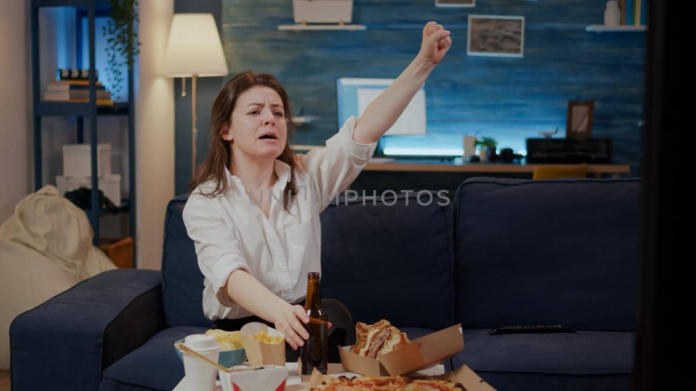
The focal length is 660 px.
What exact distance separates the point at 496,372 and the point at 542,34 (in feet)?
11.7

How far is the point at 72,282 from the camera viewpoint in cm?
309

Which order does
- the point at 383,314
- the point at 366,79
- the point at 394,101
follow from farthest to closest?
the point at 366,79, the point at 383,314, the point at 394,101

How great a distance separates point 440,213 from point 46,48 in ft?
9.12

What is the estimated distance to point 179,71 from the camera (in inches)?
173

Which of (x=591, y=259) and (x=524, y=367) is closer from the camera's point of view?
(x=524, y=367)

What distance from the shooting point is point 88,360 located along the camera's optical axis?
1.74 meters

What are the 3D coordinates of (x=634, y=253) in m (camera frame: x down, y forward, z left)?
(0.19, 2.13, -0.93)

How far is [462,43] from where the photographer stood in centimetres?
478

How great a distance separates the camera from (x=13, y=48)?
3.42m

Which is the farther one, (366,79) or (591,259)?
(366,79)

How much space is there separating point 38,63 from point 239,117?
234 centimetres

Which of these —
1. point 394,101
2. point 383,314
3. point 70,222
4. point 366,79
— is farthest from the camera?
point 366,79

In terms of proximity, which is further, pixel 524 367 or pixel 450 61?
pixel 450 61

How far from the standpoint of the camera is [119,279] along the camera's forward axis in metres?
2.11

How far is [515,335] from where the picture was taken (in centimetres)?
199

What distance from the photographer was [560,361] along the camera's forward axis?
5.76ft

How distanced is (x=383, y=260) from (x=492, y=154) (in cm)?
255

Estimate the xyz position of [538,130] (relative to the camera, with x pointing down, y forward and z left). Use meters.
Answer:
(-0.48, 4.84, -1.41)

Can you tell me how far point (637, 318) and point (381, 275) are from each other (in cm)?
181

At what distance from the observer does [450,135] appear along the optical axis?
4930 millimetres

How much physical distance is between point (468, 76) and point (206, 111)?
198 cm

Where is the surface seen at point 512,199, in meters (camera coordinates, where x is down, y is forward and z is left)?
(0.01, 2.17, -0.54)
